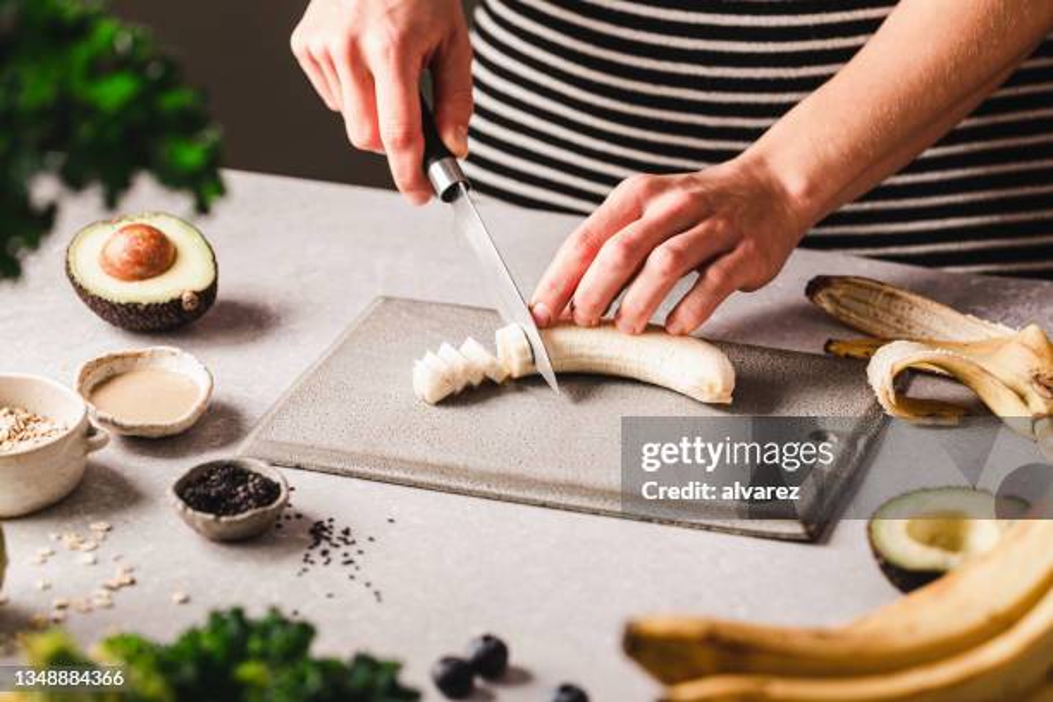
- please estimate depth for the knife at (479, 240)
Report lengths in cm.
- It's 105.2 cm away.
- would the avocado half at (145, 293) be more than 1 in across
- yes
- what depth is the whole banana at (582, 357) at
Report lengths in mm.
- Its depth is about 1013 mm.
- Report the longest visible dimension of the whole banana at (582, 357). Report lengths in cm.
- 15.7 cm.
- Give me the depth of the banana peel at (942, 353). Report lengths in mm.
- Maybe 976 mm.
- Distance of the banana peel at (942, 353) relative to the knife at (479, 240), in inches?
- Approximately 9.7 in.
